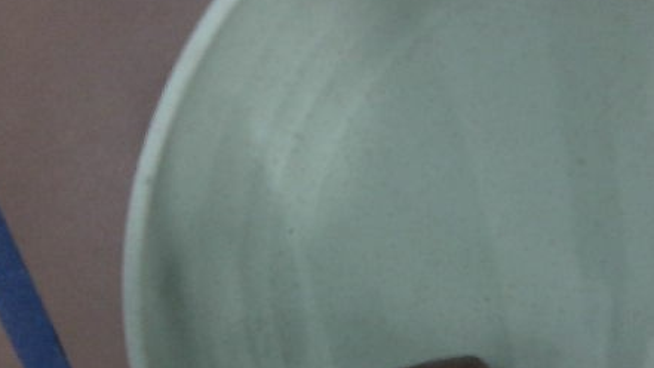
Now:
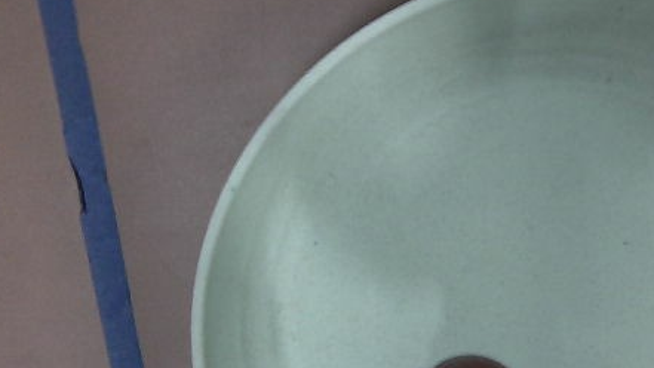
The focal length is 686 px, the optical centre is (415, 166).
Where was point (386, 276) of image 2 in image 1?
[395, 259]
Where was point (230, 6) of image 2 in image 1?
out of view
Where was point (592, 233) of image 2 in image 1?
out of view
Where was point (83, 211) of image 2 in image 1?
out of view
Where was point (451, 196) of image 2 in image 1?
[466, 136]
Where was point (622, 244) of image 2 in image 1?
out of view
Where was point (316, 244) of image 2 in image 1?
[292, 232]
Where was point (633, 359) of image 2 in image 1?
out of view
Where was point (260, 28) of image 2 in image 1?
out of view
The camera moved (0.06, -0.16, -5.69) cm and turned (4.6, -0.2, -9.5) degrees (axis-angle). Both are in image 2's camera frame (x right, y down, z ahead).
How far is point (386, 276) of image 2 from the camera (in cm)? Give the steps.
In image 1: (395, 259)
Lens distortion: small
Without the rotation = (395, 259) rotated by (-4.6, 0.2, 9.5) degrees = (377, 311)
Shift in y = 311 − 276 = 35 px
Pixels from centre = 311 − 166 = 145 px
Depth = (focal length × move down − pixels from centre × move ahead) / shift = (686 × (-0.16) − 145 × (-5.69)) / 35 = (-109.76 − (-825.05)) / 35 = 715.29 / 35 = 20.4 cm
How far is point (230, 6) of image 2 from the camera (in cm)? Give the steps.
In image 1: out of view, so can't triangulate
Estimated depth ≈ 19.3 cm
